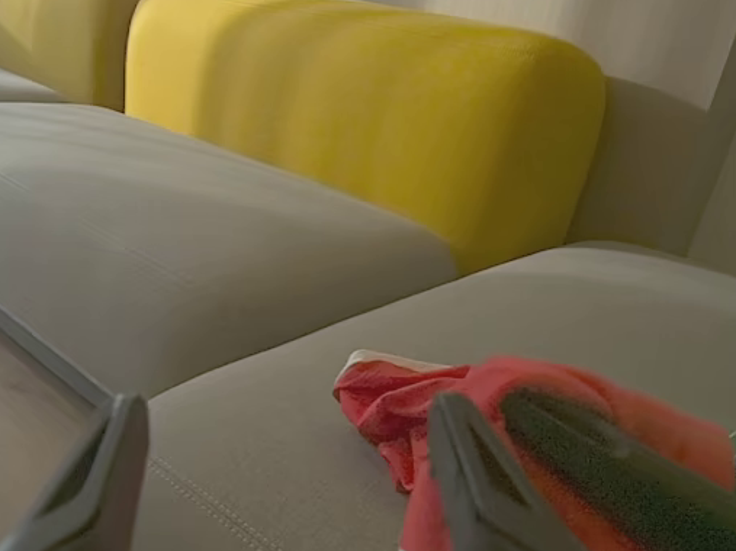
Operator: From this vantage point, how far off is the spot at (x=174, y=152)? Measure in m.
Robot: 1.317
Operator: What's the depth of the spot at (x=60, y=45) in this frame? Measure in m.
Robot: 1.945
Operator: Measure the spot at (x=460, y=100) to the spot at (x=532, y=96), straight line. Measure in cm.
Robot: 11.2
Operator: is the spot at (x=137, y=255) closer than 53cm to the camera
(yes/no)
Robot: no
